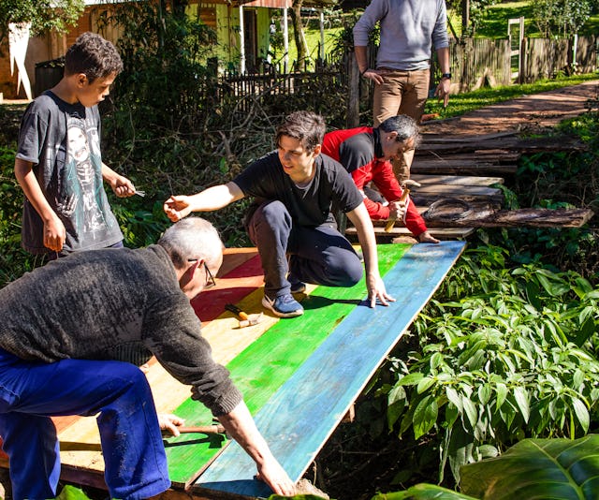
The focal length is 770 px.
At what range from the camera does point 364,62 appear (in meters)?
6.37

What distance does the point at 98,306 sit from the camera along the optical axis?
2432mm

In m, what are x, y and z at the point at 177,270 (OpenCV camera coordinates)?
(-0.42, 0.07, 2.62)

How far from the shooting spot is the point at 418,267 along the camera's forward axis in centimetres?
509

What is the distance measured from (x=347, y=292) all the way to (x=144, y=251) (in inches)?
88.2

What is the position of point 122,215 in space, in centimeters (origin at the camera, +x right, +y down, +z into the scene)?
(-149, -29, 646)

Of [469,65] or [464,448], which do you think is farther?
[469,65]

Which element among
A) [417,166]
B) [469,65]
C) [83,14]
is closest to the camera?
[417,166]

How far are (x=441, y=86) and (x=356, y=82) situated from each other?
62.1 inches

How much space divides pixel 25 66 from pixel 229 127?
15.3 m

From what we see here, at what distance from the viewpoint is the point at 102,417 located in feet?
8.27

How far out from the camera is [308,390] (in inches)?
132

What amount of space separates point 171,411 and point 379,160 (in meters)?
2.30

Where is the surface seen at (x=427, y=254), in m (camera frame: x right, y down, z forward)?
(0.90, 0.03, 5.40)

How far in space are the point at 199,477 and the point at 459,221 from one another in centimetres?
383

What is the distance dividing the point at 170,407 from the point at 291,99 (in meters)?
6.47

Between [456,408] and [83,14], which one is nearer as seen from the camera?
[456,408]

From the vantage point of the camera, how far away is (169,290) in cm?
247

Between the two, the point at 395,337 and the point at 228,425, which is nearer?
the point at 228,425

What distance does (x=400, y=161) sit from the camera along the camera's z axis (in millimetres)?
6359

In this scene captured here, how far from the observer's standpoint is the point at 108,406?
2498 millimetres

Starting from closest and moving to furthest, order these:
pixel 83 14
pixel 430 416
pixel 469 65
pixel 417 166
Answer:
pixel 430 416 < pixel 417 166 < pixel 469 65 < pixel 83 14

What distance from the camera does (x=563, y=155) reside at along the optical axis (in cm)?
745
